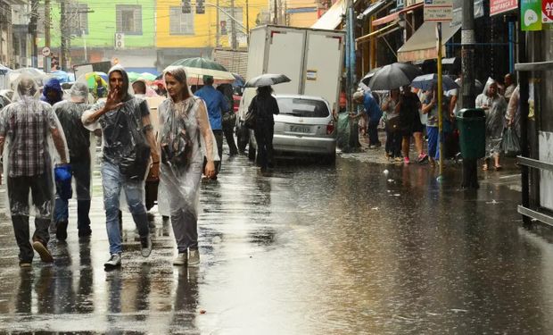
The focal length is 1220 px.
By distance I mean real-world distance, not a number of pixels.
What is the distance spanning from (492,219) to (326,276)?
474 centimetres

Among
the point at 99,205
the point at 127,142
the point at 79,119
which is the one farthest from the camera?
the point at 99,205

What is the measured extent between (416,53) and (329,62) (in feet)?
6.99

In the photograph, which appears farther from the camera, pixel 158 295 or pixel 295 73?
pixel 295 73

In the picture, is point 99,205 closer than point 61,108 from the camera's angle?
No

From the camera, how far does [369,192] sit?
1852 centimetres

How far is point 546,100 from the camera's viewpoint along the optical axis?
12.9 m

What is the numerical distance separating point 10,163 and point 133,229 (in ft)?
9.77

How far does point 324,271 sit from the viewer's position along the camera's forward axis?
10.5 m

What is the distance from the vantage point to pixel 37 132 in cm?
1105

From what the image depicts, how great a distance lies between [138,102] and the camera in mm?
11055

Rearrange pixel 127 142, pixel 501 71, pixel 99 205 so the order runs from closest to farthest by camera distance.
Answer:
pixel 127 142
pixel 99 205
pixel 501 71

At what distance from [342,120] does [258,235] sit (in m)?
19.5

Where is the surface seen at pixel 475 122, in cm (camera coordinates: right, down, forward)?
(298, -67, 1827)

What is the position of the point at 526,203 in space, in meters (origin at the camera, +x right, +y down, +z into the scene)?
(2.76, 0.39, 13.47)

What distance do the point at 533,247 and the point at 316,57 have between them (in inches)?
733

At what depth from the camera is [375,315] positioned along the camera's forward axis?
27.5ft

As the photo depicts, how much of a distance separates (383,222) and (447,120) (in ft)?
33.8

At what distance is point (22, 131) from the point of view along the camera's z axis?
36.1 feet

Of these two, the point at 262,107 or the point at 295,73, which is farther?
the point at 295,73

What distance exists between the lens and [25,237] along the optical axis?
36.1 ft

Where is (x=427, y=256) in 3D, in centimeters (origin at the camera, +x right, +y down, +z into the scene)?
(140, 83, 1130)

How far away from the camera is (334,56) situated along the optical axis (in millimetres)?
30094
